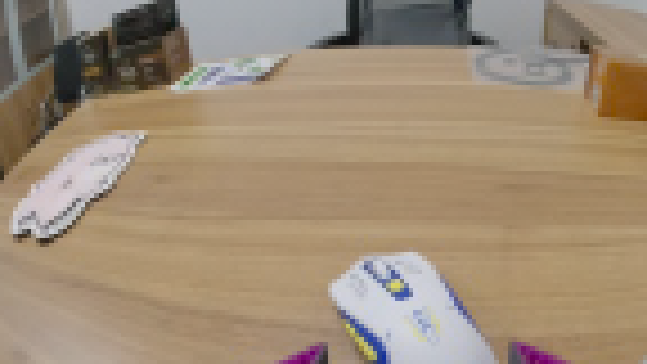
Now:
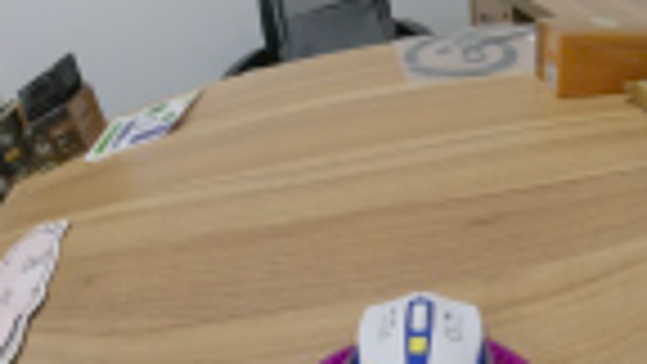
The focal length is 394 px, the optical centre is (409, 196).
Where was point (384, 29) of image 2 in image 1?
[460, 36]
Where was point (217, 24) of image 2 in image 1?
[303, 4]
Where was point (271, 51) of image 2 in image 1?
[352, 37]
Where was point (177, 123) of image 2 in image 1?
[263, 76]
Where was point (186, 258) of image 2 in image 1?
[262, 173]
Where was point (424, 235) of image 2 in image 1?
[464, 188]
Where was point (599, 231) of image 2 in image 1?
[606, 214]
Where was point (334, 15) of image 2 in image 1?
[416, 17]
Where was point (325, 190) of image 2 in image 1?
[390, 145]
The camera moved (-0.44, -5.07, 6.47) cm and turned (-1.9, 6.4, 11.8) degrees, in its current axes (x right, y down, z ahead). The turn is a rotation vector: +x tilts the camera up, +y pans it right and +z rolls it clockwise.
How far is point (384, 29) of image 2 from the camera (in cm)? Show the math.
In image 1: (460, 36)
Lens distortion: too large to triangulate
Estimated depth ~ 105.6 cm
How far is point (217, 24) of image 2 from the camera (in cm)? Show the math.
In image 1: (303, 4)
Lens distortion: too large to triangulate
Estimated depth ~ 145.5 cm
